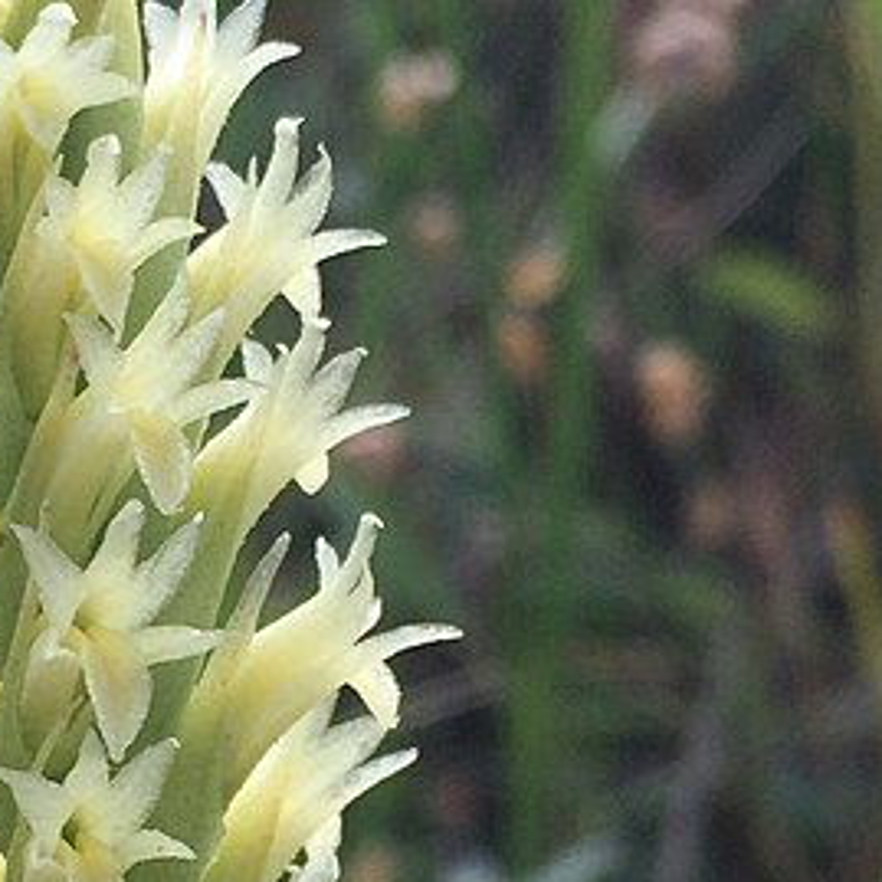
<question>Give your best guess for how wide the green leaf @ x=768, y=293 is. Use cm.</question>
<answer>0.5</answer>
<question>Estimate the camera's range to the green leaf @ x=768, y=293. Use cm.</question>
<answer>30.5</answer>
